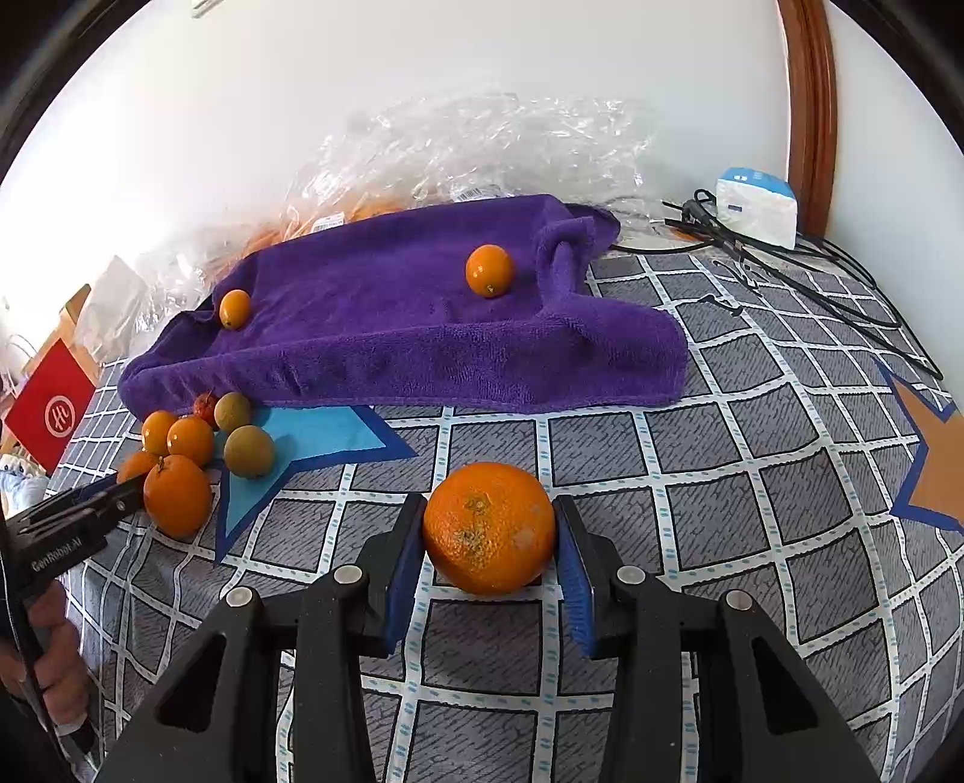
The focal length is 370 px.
A straight line from the blue star at (312, 438) to the purple fleece towel at (366, 311) would be 10.8 cm long.
The real width of the large round orange at (487, 523) is roughly 3.7 cm.
Looking at the purple fleece towel at (366, 311) and the blue star at (312, 438), the one further back is the purple fleece towel.
The large round orange at (487, 523) has a depth from the camera of 9.5 cm.
